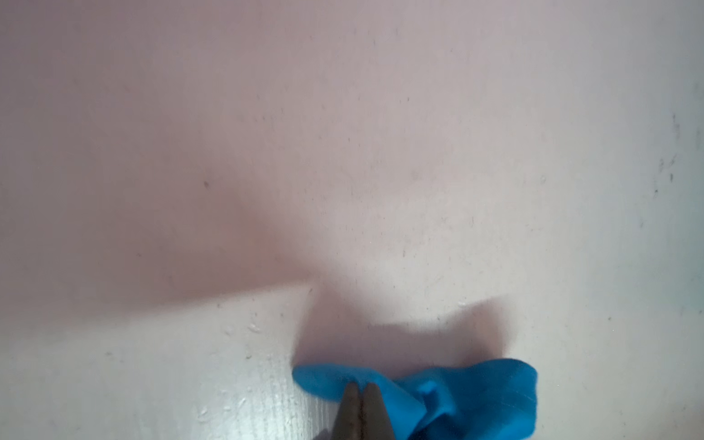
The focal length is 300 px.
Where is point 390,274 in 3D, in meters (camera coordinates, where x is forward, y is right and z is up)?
(0.135, 0.017, -0.023)

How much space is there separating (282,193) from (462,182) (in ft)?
0.270

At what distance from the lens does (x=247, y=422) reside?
123mm

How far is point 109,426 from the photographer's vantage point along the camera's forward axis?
107mm

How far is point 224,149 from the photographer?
0.360 ft

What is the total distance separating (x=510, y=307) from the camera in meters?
0.159

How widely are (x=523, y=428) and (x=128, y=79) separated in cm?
19.1

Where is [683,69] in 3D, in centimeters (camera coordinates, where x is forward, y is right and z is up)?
(18.4, 20.4, 8.6)

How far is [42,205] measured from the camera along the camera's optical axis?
96mm

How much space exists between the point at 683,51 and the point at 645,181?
0.252 ft

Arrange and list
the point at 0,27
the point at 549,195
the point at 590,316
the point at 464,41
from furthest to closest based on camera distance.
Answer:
the point at 590,316 → the point at 549,195 → the point at 464,41 → the point at 0,27

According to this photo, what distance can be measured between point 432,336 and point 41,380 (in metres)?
0.148

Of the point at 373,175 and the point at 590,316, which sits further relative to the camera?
the point at 590,316

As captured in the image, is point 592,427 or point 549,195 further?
point 592,427

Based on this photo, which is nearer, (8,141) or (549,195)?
(8,141)

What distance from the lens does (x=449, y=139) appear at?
13.7 cm

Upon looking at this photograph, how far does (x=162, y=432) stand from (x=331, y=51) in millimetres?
148

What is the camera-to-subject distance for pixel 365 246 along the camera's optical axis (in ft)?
0.426

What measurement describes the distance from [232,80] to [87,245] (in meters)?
0.069

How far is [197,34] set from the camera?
0.341ft

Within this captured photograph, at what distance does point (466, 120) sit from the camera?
0.139m

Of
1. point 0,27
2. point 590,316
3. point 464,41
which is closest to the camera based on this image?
point 0,27

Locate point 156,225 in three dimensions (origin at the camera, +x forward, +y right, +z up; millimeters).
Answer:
(106, -67, -2)
